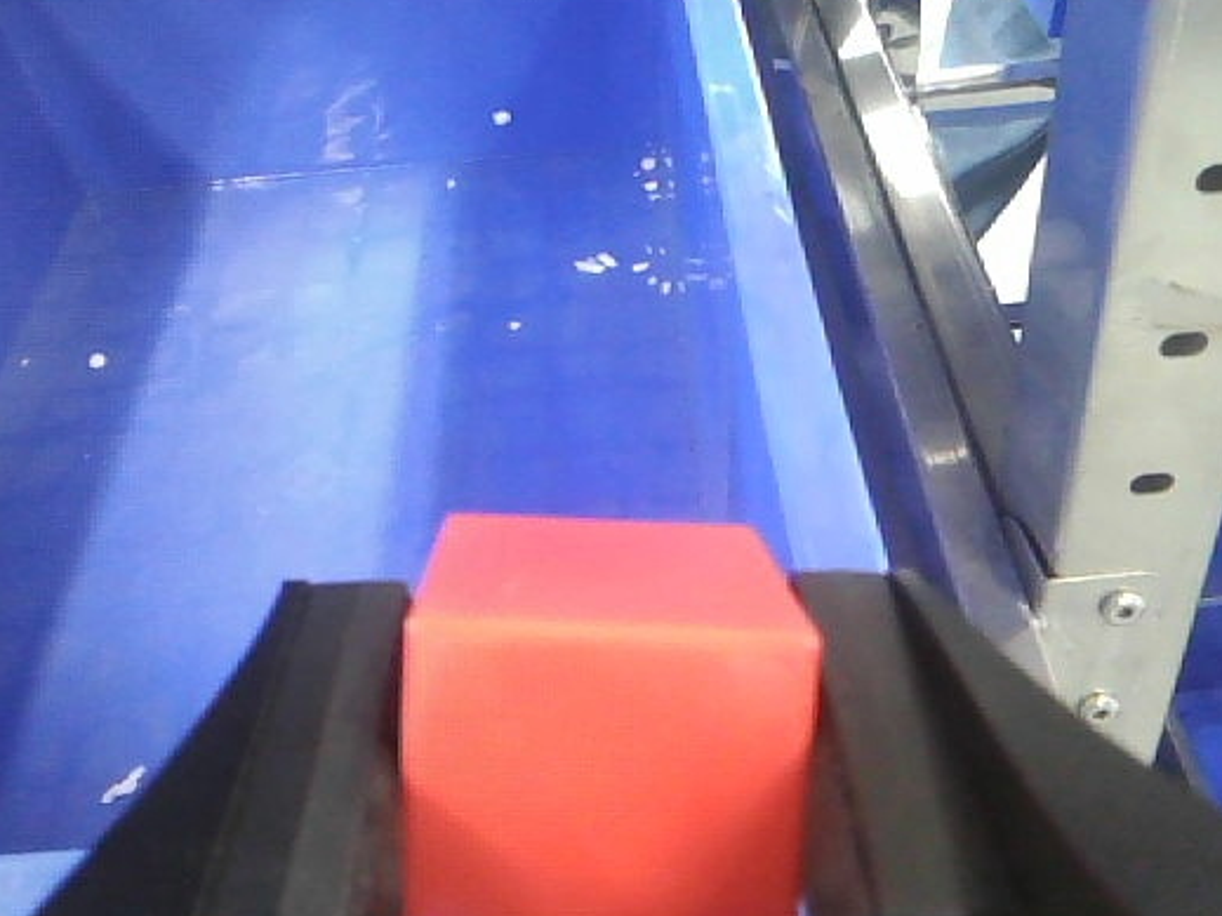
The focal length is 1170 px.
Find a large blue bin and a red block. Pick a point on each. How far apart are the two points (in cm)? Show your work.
Large blue bin: pixel (316, 201), depth ≈ 59.7 cm
Red block: pixel (608, 679), depth ≈ 9.4 cm
Offset across the image ≈ 17.3 cm
Depth offset = 59.7 − 9.4 = 50.3 cm
Total distance = √(offset across the image² + depth offset²) = √(17.3² + 50.3²) = 53.2 cm
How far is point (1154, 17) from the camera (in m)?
0.261
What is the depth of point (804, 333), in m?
0.261
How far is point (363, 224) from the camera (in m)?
0.579
